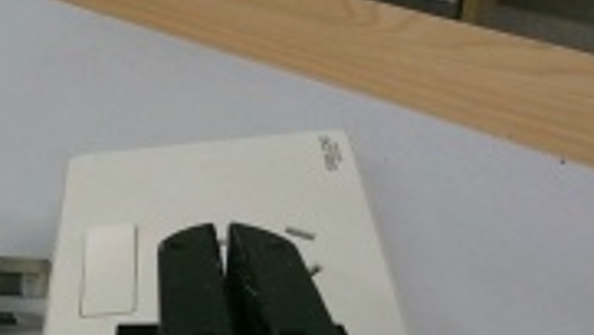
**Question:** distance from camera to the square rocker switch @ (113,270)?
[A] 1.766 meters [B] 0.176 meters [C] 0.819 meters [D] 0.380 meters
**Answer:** B

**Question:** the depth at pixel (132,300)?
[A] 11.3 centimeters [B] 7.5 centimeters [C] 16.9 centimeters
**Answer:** C

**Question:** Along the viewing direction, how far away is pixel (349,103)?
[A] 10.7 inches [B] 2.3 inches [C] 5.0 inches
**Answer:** A

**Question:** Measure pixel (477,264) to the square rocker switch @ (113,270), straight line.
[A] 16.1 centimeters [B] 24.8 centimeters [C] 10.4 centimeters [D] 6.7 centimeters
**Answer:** C

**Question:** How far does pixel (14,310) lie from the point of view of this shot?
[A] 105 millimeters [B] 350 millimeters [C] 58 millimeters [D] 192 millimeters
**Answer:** D

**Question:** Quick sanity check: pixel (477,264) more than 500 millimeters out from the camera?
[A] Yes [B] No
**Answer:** B

